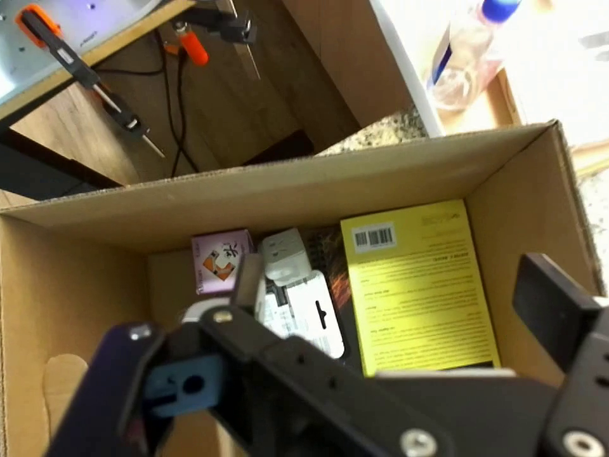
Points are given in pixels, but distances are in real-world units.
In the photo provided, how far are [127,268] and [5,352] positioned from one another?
20.9 cm

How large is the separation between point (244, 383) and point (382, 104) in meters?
1.134

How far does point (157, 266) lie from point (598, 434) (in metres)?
0.535

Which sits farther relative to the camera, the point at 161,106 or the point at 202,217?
the point at 161,106

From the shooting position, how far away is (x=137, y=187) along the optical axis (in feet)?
1.023

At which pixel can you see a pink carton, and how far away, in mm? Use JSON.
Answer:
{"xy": [221, 257], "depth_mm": 496}

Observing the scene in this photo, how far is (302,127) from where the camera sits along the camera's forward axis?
147.6 centimetres

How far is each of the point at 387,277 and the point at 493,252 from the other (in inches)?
4.40

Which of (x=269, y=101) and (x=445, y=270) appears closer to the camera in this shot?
(x=445, y=270)

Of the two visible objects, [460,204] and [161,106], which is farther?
[161,106]

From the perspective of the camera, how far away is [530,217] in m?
0.364

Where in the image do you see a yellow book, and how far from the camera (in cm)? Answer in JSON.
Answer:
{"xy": [417, 285], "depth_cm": 50.3}

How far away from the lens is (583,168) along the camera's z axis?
1.801 feet

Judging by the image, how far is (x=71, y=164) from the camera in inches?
31.35

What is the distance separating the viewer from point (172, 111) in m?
1.519

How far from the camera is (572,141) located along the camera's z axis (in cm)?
53.9

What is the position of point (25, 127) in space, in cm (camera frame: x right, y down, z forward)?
(-90.8, -32.8, 152.2)

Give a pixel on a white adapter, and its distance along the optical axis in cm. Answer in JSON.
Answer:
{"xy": [285, 254], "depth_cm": 50.3}

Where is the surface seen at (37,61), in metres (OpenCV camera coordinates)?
(-0.261, -0.164, 0.457)

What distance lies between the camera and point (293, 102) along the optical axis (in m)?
1.493
